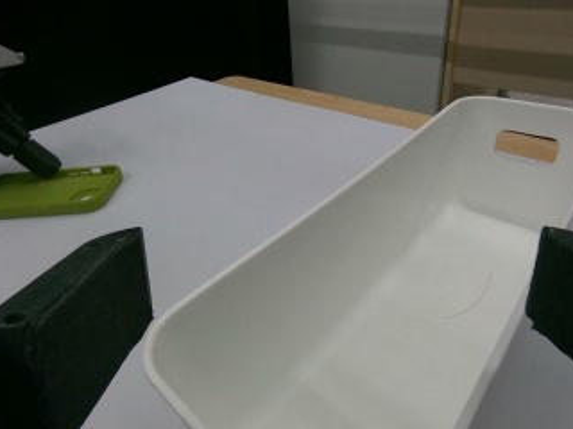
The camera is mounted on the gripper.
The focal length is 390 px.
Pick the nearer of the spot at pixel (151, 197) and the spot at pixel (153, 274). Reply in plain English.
Looking at the spot at pixel (151, 197) and the spot at pixel (153, 274), what sits nearer the lens is the spot at pixel (153, 274).

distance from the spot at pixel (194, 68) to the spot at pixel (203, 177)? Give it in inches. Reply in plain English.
The straight-line distance between the spot at pixel (194, 68) and the spot at pixel (203, 177) is 40.6 inches.

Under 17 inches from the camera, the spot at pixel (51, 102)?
no

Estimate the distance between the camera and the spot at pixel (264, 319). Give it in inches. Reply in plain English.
Looking through the camera, the spot at pixel (264, 319) is about 7.1 inches away.

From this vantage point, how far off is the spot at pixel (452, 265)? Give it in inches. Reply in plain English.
From the viewpoint of this photo, the spot at pixel (452, 265) is 10.6 inches away.

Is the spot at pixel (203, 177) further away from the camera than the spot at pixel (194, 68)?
no

